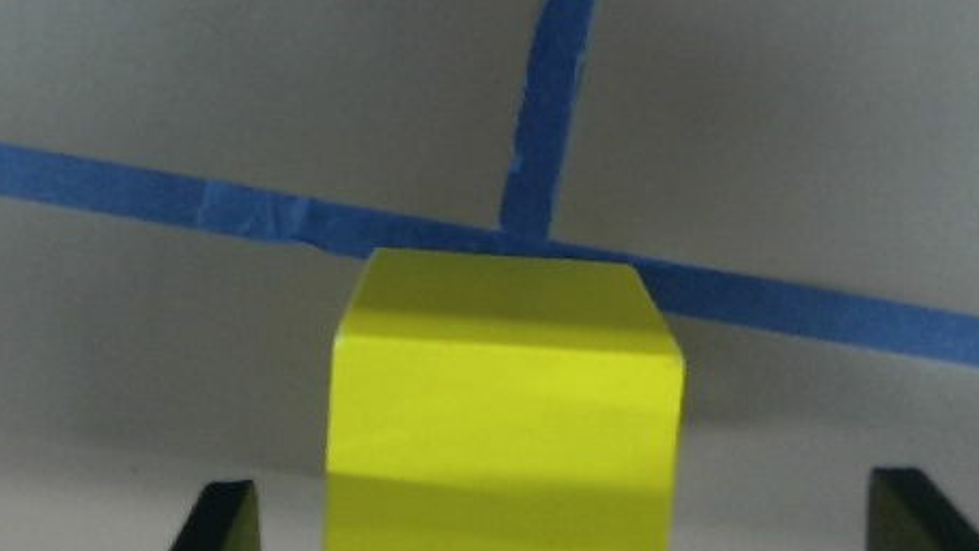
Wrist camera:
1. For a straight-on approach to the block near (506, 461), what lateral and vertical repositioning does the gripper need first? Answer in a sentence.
You'd go 0.8 centimeters left and 1.2 centimeters up.
